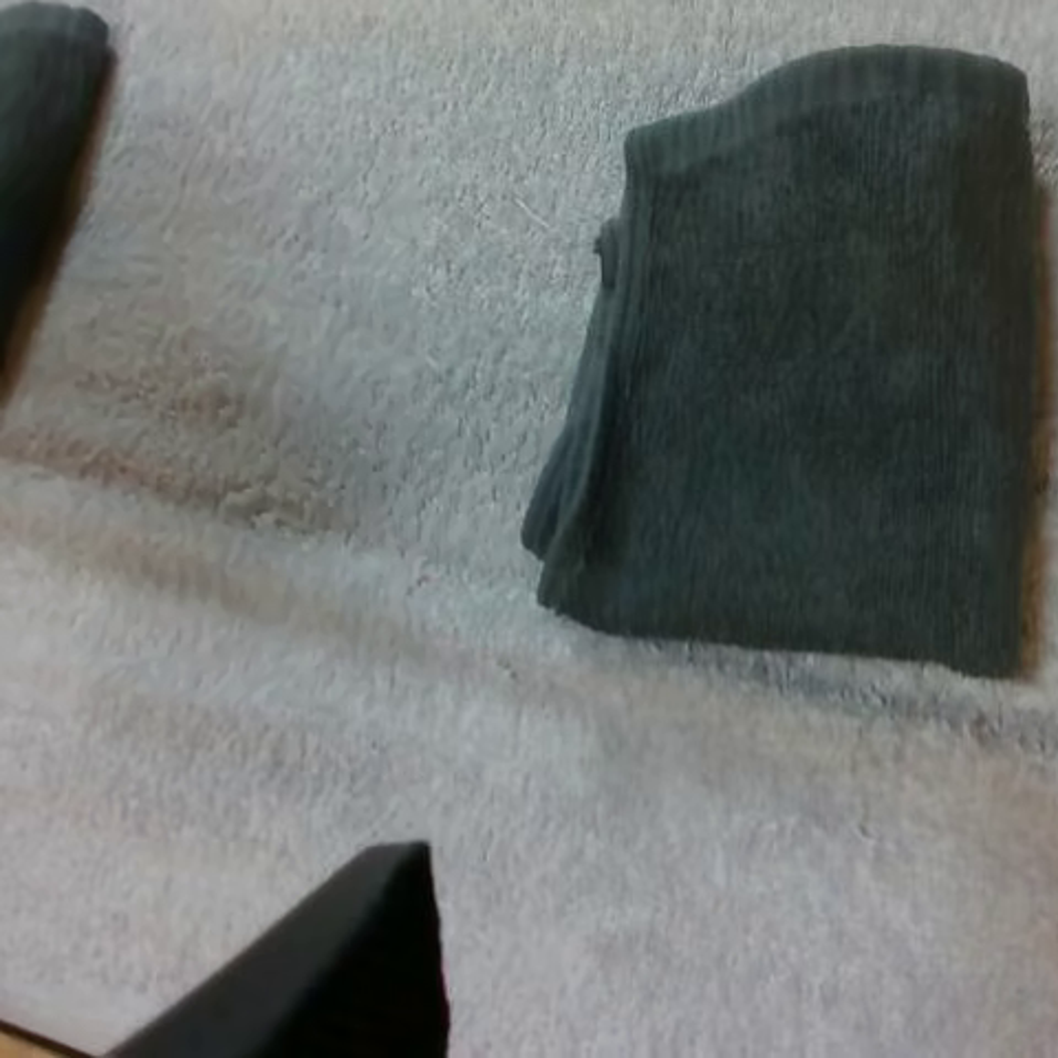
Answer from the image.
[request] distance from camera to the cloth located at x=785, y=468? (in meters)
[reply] 0.340
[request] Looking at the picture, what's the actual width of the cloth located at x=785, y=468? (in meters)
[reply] 0.122
